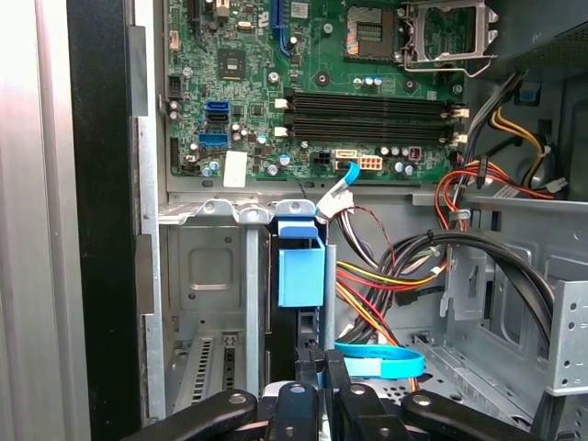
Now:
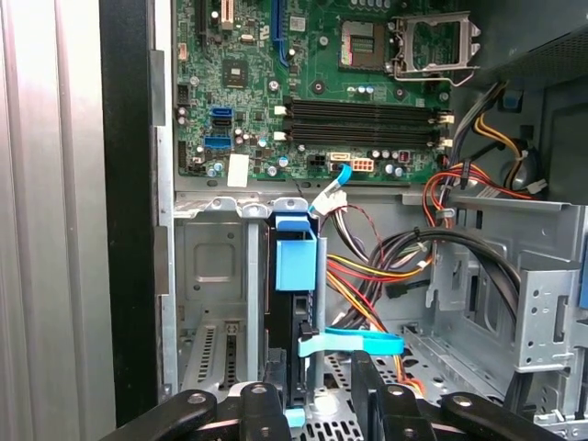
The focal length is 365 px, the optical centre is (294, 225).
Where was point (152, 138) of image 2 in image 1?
[131, 130]
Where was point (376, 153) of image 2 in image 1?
[384, 150]
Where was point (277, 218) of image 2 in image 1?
[280, 223]
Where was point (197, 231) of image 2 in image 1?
[192, 235]
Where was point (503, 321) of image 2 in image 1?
[528, 333]
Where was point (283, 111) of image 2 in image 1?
[284, 104]
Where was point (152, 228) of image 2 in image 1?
[134, 236]
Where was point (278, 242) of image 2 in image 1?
[281, 251]
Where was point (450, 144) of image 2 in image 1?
[464, 140]
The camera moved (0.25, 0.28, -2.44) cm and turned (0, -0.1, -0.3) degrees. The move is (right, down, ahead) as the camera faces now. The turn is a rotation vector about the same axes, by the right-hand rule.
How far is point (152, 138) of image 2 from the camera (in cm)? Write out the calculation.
Same point in image 1: (131, 130)
Lens distortion: small
With the camera's turn undone = (131, 130) rotated by (0, 0.1, 0.3) degrees = (132, 129)
Disparity in x = 132 − 152 = -20 px
Pixels from centre = 132 − 294 = -162 px
Depth = (focal length × move right − pixels from centre × move ahead) ÷ disparity = (365 × 0.25 − (-162) × (-2.44)) ÷ (-20) = (91.25 − 395.28) ÷ (-20) = -304.03 ÷ (-20) = 15.2 cm
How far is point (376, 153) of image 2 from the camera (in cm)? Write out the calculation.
Same point in image 1: (384, 150)
Lens distortion: small
With the camera's turn undone = (384, 150) rotated by (0, 0.1, 0.3) degrees = (385, 150)
Disparity in x = 385 − 376 = 9 px, too small to triangulate
Depth ≈ 32.2 cm
